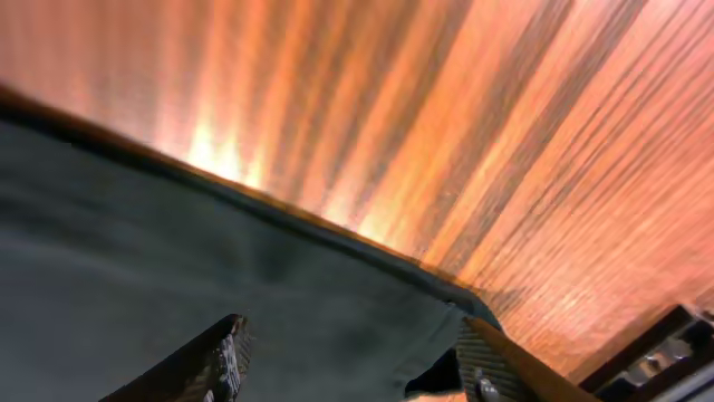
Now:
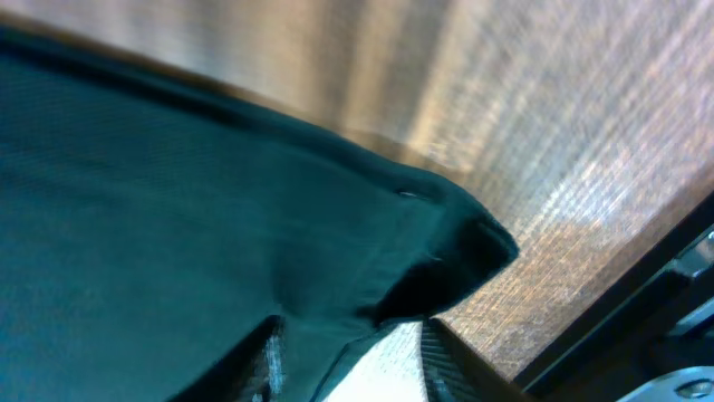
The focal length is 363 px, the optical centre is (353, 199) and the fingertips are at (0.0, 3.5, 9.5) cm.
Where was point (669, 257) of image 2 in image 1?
[621, 369]
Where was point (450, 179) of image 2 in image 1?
[480, 298]
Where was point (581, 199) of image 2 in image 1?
[563, 322]
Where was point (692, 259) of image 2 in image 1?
[637, 373]
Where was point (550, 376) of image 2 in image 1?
out of view
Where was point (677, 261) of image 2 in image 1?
[627, 373]
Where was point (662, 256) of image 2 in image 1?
[616, 367]
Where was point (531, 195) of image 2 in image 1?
[530, 316]
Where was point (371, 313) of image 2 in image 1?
[404, 385]
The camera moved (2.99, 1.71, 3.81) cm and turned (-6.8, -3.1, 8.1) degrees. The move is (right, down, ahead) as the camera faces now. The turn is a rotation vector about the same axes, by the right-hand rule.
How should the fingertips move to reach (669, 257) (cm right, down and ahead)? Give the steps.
Same point in image 1: (621, 369)
Lens distortion: small
Without the rotation = (621, 369) rotated by (6.8, 3.1, -8.1) degrees = (659, 285)
Shift in y = 285 − 257 = 28 px
Pixels from centre = 285 − 199 = 86 px
Depth = (focal length × move down − pixels from centre × move ahead) / shift = (363 × 1.71 − 86 × 3.81) / 28 = (620.73 − 327.66) / 28 = 293.07 / 28 = 10.5 cm
Right of the camera ≈ 9.3 cm
Down from the camera ≈ 1.7 cm
From the fingertips = (right, down, depth) − fingertips = (9.3, 1.7, 10.5) − (0.0, 3.5, 9.5) = (9.3, -1.8, 1.0) cm
Is that point where the fingertips would close? no
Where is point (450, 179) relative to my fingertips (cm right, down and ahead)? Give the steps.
Same point in image 1: (480, 298)
Lens distortion: small
Without the rotation = (480, 298) rotated by (6.8, 3.1, -8.1) degrees = (509, 235)
Shift in x = 509 − 450 = 59 px
Pixels from centre = 509 − 353 = 156 px
Depth = (focal length × move right − pixels from centre × move ahead) / shift = (363 × 2.99 − 156 × 3.81) / 59 = (1085.37 − 594.36) / 59 = 491.01 / 59 = 8.3 cm
Right of the camera = (x − centre x) × depth / focal length = (450 − 353) × 8.3 / 363 = 2.2 cm
Down from the camera = (y − centre y) × depth / focal length = (179 − 199) × 8.3 / 363 = -0.5 cm
From the fingertips = (right, down, depth) − fingertips = (2.2, -0.5, 8.3) − (0.0, 3.5, 9.5) = (2.2, -4.0, -1.2) cm
Is that point where the fingertips would close? no
